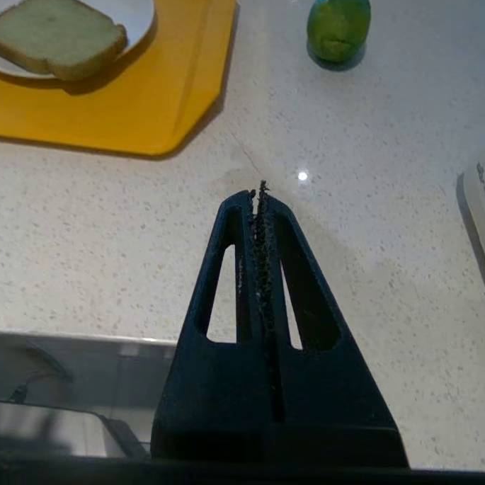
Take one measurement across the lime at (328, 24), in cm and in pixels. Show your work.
Actual size ≈ 6.1 cm
Opposite edges: (307, 20), (368, 32)
Apparent size = √((368 - 307)² + (32 - 20)²) = 62 px
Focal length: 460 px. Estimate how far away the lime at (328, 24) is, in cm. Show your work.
Distance from the camera = focal length · actual size / apparent size = 460 · 6.1 / 62 = 45.3 cm
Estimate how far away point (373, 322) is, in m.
0.341
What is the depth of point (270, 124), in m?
0.434
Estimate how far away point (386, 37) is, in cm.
50.0
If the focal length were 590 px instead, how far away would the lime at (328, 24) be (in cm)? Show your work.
Distance from the camera = focal length · actual size / apparent size = 590 · 6.1 / 62 = 58.0 cm
